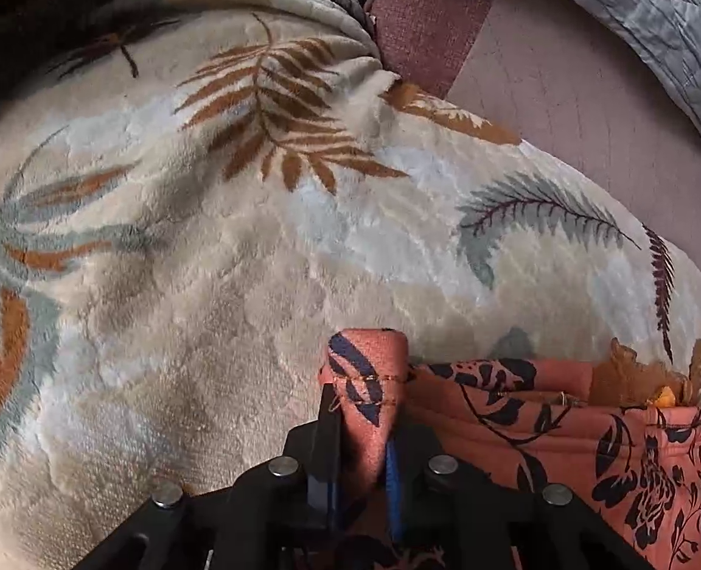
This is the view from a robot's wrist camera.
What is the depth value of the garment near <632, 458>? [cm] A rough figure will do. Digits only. 14
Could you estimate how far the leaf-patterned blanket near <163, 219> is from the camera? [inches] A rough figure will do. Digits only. 6
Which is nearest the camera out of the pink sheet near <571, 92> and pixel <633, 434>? pixel <633, 434>
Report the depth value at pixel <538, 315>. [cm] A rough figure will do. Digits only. 20
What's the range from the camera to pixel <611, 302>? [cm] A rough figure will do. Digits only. 24
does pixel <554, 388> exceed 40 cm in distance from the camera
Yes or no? no
